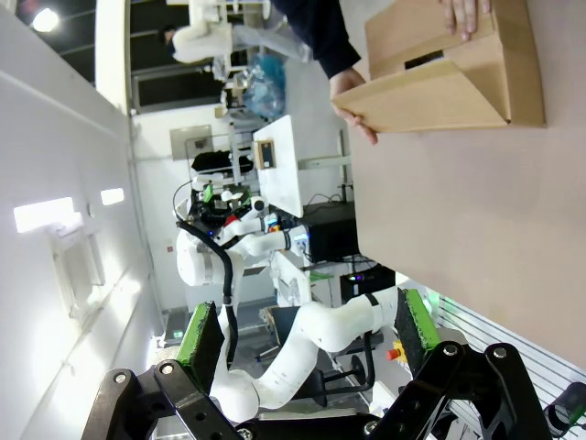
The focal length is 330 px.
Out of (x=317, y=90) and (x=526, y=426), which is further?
(x=317, y=90)

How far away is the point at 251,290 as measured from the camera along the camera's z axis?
223.05 inches

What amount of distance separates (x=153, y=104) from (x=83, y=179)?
279.6 centimetres

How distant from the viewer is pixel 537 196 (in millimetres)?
419

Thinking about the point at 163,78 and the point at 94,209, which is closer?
the point at 94,209

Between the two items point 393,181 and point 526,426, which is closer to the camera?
point 526,426

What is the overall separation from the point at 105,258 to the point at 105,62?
3.458m

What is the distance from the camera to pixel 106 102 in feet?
12.343

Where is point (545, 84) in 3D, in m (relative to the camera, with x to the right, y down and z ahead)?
(0.370, -0.210, 0.355)

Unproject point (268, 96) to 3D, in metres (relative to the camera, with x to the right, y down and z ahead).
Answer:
(-0.293, -1.570, 3.779)

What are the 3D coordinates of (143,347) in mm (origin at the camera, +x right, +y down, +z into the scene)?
(-1951, 1563, 3841)

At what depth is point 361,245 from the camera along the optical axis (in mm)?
1076

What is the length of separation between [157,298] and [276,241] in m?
3.960

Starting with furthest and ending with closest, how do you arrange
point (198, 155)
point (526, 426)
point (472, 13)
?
point (198, 155), point (472, 13), point (526, 426)

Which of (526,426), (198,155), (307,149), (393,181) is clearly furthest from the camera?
(198,155)

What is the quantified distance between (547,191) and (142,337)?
4.500m

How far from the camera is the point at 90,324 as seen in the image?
7.740 ft

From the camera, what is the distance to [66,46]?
399.9cm

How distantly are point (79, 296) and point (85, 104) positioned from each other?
209.2 centimetres

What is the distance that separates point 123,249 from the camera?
3.854 metres

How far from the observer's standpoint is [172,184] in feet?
17.102

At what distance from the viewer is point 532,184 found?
0.426 m

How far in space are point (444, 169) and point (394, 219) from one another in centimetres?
25.0
